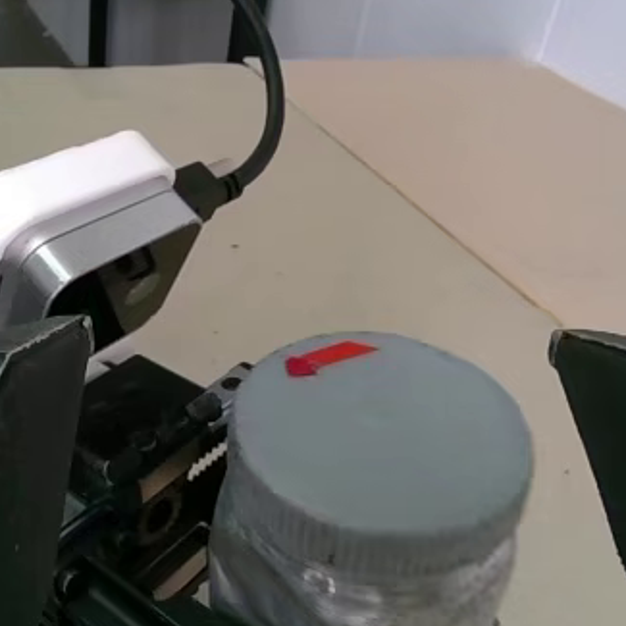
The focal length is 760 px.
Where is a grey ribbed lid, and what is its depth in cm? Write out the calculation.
Location: (382, 465)
Endpoints: (230, 454), (530, 454)
Apparent size = 530 - 230 = 300 px
True size ~ 4.8 cm
Depth = focal length * true size / apparent size = 760 * 4.8 / 300 = 12.2 cm
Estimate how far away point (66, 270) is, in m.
0.14
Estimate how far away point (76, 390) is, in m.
0.10
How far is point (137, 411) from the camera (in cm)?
18.2
